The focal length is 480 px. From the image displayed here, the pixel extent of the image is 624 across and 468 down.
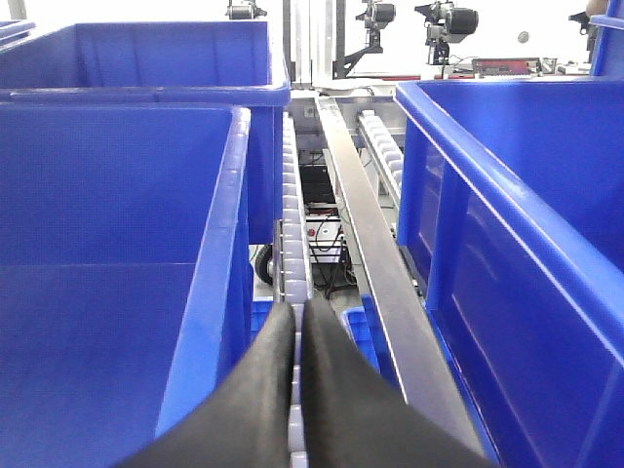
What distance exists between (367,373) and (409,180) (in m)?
0.383

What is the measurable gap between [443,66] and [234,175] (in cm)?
160.1

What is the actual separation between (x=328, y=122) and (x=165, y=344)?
0.531 metres

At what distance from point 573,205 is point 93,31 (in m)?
0.764

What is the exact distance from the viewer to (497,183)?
0.256m

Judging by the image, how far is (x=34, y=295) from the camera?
426 mm

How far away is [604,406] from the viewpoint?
0.604ft

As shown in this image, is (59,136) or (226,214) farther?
(59,136)

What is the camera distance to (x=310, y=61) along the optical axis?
2.191m

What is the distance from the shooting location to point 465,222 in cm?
33.6

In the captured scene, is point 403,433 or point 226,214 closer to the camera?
point 403,433

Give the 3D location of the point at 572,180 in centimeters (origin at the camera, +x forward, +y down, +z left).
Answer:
(49.1, -3.3, -27.9)

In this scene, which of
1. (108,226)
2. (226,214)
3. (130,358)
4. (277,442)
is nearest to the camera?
(277,442)

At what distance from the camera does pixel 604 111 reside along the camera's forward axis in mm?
458

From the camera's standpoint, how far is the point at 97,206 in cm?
43.4

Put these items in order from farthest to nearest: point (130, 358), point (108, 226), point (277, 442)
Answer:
point (108, 226) → point (130, 358) → point (277, 442)

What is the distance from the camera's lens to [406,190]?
461 millimetres

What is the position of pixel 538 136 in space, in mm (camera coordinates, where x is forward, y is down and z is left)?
(466, -74, -231)

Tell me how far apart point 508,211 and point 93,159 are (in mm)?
335

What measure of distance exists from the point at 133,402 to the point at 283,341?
0.275 metres

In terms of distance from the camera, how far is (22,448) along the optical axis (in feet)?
0.966

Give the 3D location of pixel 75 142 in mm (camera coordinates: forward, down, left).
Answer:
(409, -60, 189)

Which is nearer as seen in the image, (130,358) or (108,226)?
(130,358)
